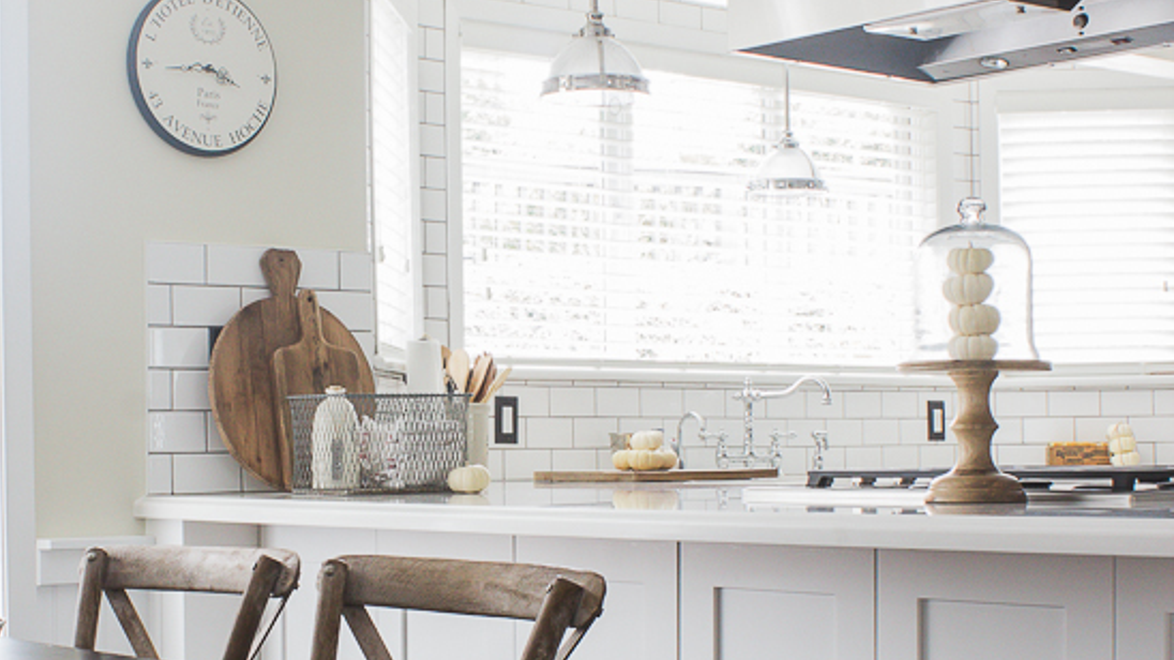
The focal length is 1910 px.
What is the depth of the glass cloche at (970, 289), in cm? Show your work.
Opposite edges: (974, 197), (974, 361)
Real size: about 26.1 cm
Apparent size = 361 - 197 = 164 px
Depth = focal length * real size / apparent size = 1910 * 26.1 / 164 = 304.0 cm
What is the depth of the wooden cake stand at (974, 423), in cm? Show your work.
Opposite edges: (899, 368), (1050, 368)
Real size: about 21.2 cm
Apparent size = 1050 - 899 = 151 px
Depth = focal length * real size / apparent size = 1910 * 21.2 / 151 = 268.2 cm
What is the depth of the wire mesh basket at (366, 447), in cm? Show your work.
Opposite edges: (291, 439), (466, 442)
Real size: about 36.1 cm
Apparent size = sqrt((466 - 291)^2 + (442 - 439)^2) = 175 px
Depth = focal length * real size / apparent size = 1910 * 36.1 / 175 = 394.0 cm
